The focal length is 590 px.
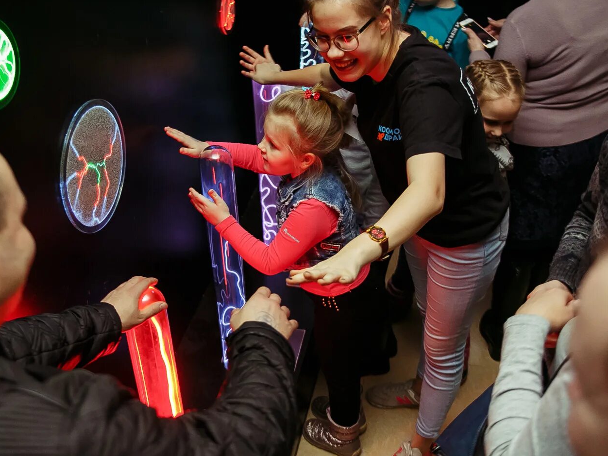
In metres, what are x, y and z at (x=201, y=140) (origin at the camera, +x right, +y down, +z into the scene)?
(-0.46, -0.40, 2.61)

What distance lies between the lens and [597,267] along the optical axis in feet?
2.25

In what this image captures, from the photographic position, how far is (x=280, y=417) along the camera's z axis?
40.0 inches

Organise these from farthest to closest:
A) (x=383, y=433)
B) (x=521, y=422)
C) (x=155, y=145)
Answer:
(x=383, y=433) > (x=155, y=145) > (x=521, y=422)

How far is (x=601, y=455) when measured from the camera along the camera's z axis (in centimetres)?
69

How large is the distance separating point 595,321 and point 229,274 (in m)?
1.88

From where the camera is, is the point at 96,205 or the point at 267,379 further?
the point at 96,205

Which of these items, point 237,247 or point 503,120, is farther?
point 503,120

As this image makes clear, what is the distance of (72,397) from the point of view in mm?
804

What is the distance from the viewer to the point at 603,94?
2555 mm

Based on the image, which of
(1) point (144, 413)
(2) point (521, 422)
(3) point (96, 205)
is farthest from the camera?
(3) point (96, 205)

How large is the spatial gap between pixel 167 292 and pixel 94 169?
0.80 metres

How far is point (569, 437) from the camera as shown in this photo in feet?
2.47

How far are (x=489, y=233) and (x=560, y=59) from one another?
3.06 feet

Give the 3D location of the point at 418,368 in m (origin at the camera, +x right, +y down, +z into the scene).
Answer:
(0.49, 0.61, 2.58)

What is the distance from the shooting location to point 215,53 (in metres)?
2.66

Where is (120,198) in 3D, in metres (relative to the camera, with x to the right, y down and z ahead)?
(-0.60, -0.10, 1.87)

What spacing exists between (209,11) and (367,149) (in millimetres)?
961

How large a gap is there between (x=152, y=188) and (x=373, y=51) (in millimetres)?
930

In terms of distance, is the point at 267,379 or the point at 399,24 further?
the point at 399,24

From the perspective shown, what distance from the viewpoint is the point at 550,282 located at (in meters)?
1.37

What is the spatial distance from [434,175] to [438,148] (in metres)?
0.07

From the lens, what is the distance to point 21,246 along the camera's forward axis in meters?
0.86
